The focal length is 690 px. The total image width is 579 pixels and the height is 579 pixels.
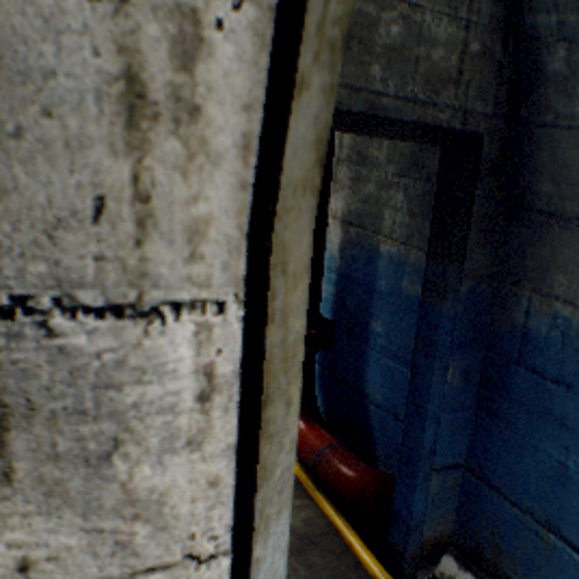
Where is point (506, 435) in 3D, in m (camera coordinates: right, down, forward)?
(1.00, 0.67, 3.00)

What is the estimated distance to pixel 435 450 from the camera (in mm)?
3139

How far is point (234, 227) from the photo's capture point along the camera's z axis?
0.80 metres

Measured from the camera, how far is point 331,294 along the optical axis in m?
4.56

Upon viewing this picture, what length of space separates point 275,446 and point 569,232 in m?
2.14

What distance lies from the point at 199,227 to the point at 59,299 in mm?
154

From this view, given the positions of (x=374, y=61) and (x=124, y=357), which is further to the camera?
(x=374, y=61)

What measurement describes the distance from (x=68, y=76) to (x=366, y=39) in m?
2.06

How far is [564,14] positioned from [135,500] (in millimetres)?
2459

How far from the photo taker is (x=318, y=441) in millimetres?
4078

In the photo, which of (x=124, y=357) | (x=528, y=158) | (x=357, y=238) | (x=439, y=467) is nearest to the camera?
(x=124, y=357)

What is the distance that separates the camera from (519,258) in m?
2.94

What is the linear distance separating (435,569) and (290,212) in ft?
10.0

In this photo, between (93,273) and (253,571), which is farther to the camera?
(253,571)

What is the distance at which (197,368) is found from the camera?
0.81 m

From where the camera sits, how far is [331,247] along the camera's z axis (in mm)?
4555

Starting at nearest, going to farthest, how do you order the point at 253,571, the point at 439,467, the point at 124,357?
the point at 124,357
the point at 253,571
the point at 439,467

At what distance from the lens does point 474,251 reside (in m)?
2.99

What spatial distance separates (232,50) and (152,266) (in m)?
0.23

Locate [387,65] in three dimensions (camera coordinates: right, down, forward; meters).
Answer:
(0.38, -0.80, 2.63)

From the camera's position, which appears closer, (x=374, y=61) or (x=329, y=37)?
(x=329, y=37)

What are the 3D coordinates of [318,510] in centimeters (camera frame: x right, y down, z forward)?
(18, 132, 401)

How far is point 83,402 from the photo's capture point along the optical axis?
0.77 metres
